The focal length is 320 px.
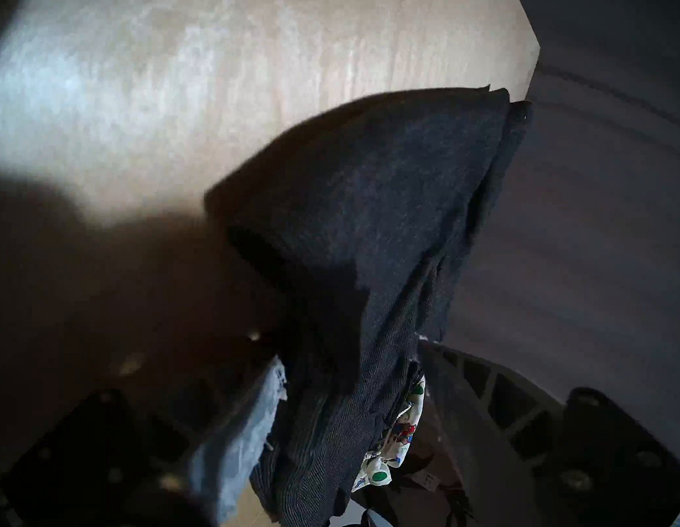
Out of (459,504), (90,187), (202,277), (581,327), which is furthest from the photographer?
(459,504)

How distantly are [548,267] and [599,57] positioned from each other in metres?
0.651

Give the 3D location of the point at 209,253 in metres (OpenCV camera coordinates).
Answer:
(-0.031, -0.002, 0.074)

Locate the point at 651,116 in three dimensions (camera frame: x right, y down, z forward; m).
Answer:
(0.817, -0.384, 0.635)

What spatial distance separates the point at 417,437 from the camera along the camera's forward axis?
1744 millimetres

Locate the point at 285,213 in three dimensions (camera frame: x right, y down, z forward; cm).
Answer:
(-1.2, -1.1, 6.9)

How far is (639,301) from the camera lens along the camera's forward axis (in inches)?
33.89

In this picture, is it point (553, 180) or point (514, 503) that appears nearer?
point (514, 503)

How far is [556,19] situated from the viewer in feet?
2.178

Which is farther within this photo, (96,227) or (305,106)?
(305,106)

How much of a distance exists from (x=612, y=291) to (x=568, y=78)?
26.67 inches

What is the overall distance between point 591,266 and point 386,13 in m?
1.152

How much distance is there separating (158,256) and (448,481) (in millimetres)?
1801

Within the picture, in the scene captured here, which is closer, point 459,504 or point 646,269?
point 646,269

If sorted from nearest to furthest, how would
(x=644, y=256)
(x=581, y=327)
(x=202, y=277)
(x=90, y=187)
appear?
(x=90, y=187), (x=202, y=277), (x=644, y=256), (x=581, y=327)

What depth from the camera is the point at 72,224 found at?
0.046m

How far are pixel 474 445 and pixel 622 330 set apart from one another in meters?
1.273

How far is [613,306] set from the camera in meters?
0.919

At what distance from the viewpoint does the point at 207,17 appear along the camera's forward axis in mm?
48

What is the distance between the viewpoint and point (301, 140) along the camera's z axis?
3.29 inches

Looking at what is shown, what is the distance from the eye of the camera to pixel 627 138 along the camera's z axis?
0.702 metres

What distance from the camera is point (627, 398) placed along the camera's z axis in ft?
3.259
